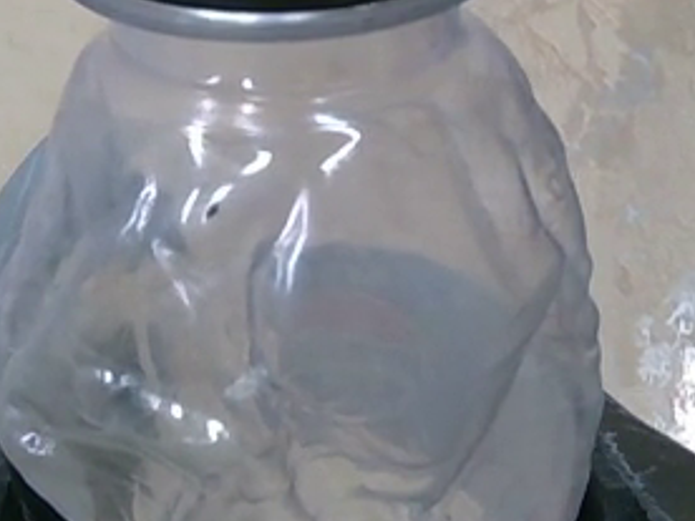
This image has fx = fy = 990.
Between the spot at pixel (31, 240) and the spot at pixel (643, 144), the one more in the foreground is the spot at pixel (31, 240).
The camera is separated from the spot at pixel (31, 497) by 0.09 m.
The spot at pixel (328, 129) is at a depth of 0.07 m.
